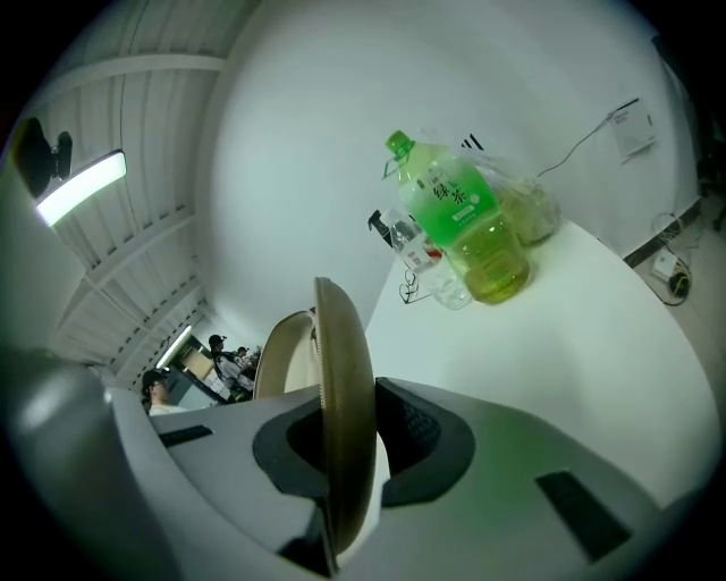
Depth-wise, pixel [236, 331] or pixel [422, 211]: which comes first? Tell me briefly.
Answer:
Of the two, pixel [236, 331] and pixel [422, 211], the one nearest the camera is pixel [422, 211].
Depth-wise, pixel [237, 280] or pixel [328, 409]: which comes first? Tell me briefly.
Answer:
Of the two, pixel [237, 280] and pixel [328, 409], the one nearest the camera is pixel [328, 409].
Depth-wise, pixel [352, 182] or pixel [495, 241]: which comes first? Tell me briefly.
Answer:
Of the two, pixel [352, 182] and pixel [495, 241], the one nearest the camera is pixel [495, 241].
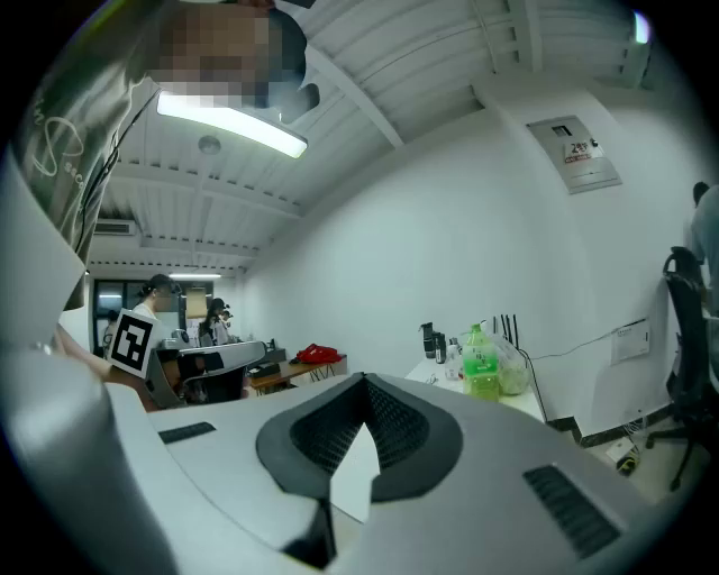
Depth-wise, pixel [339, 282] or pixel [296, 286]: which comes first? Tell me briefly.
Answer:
Of the two, pixel [339, 282] and pixel [296, 286], the one nearest the camera is pixel [339, 282].
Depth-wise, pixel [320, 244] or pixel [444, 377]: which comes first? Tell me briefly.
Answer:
Of the two, pixel [320, 244] and pixel [444, 377], the one nearest the camera is pixel [444, 377].
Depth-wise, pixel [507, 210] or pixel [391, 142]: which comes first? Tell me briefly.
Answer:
Of the two, pixel [507, 210] and pixel [391, 142], the one nearest the camera is pixel [507, 210].
